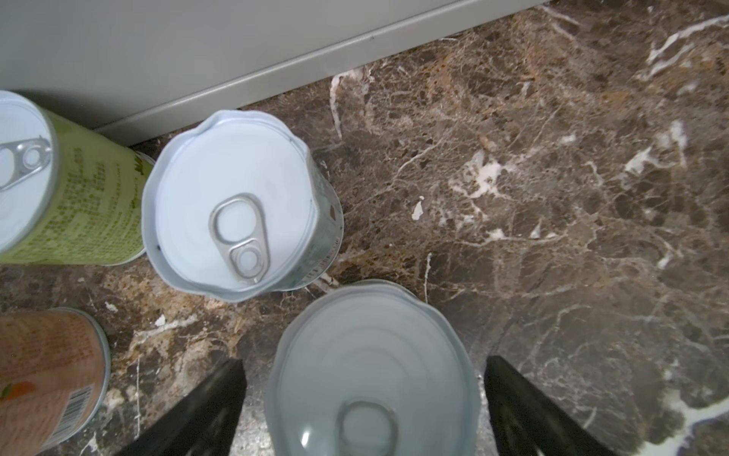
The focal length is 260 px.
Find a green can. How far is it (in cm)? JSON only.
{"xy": [72, 179], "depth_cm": 11.5}
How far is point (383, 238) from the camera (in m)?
0.158
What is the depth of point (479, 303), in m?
0.148
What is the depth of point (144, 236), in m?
0.102
